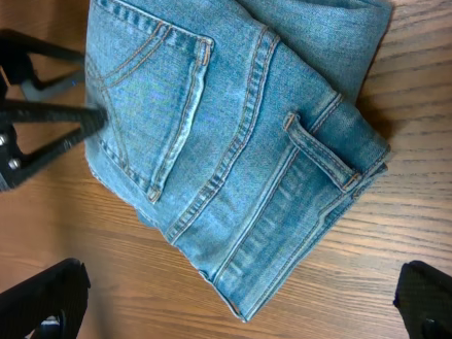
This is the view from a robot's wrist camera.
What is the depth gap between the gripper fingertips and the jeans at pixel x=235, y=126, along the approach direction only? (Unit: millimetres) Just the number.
126
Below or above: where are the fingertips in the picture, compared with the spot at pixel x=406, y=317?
above
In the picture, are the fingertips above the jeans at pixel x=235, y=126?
no
